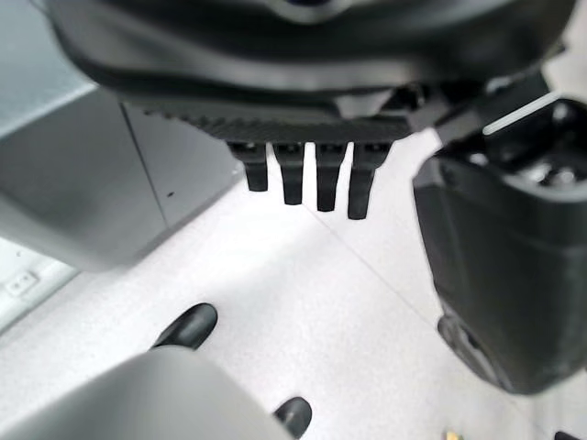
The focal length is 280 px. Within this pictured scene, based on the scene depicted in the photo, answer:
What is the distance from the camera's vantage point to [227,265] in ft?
1.882

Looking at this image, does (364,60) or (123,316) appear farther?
(123,316)

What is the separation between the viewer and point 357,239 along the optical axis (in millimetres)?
687

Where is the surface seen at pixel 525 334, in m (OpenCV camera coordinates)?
(0.089, 0.044, 0.114)

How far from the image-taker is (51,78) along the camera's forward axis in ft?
0.537

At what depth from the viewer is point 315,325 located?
58.7 cm

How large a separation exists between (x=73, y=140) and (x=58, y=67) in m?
0.060

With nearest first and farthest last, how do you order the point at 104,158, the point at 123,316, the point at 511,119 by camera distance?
1. the point at 511,119
2. the point at 104,158
3. the point at 123,316

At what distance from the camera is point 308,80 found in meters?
0.078

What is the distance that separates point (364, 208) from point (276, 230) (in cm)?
50.6

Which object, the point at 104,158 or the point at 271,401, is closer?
the point at 104,158

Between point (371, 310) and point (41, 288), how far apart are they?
614mm

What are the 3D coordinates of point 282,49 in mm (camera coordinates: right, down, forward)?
(-7, -45, 71)

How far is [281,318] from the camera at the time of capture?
0.572 meters

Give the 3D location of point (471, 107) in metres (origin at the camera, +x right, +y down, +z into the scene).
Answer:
(0.056, -0.041, 0.096)

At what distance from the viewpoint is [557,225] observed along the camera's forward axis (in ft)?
0.288

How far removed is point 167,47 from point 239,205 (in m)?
0.560

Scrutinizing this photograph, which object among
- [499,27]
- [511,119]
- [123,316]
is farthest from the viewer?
[123,316]

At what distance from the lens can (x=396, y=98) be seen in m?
0.088

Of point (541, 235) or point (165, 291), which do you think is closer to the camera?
point (541, 235)

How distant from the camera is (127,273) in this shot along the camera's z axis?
513 mm

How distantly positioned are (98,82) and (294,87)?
0.192 ft

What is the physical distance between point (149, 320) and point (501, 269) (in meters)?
0.558
